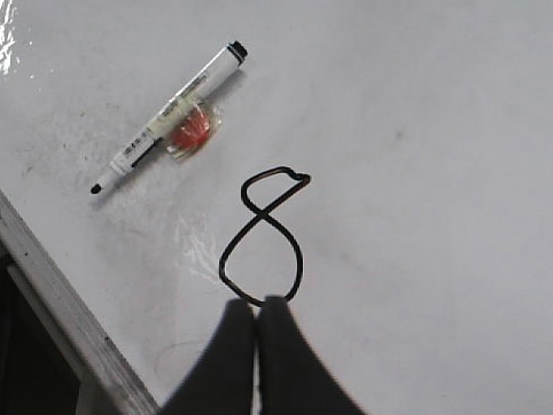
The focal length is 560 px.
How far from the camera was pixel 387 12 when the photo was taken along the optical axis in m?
0.359

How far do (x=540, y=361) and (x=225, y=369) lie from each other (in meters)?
0.218

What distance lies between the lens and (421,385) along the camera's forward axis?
275mm

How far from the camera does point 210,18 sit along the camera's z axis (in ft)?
1.348

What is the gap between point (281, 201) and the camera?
1.102 ft

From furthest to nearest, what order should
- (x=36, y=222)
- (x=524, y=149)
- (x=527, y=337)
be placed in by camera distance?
(x=36, y=222) > (x=524, y=149) > (x=527, y=337)

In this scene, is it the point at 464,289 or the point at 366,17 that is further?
the point at 366,17

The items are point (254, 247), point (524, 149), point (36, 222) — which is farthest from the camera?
point (36, 222)

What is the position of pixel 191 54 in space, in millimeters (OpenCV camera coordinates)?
(-62, -112, 405)

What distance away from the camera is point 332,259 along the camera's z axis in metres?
0.312

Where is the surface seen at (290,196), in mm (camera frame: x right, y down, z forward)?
(9, -7, 335)

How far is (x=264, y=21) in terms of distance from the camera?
0.392 meters

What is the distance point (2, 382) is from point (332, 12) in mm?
532

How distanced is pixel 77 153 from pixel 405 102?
23.5cm

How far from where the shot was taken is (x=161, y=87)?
15.87 inches

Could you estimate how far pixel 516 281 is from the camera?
27.7cm

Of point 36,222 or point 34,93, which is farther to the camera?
point 34,93

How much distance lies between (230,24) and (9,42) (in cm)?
21.5

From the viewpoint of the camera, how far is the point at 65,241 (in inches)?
14.93

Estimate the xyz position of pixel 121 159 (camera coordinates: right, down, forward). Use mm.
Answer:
(-102, -31, 363)

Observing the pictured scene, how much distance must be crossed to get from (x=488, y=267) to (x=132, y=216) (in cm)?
21.8

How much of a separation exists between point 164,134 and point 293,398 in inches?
11.78
